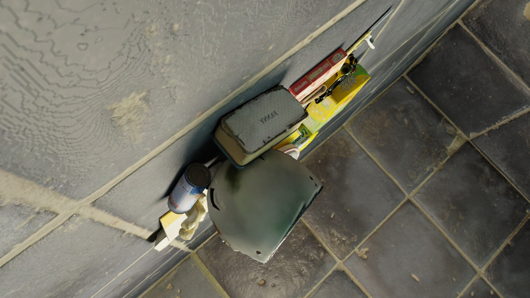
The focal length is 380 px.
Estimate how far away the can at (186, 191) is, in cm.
77.5
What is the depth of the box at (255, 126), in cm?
68.2
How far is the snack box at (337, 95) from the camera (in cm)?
115.3
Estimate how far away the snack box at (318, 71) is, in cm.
84.4
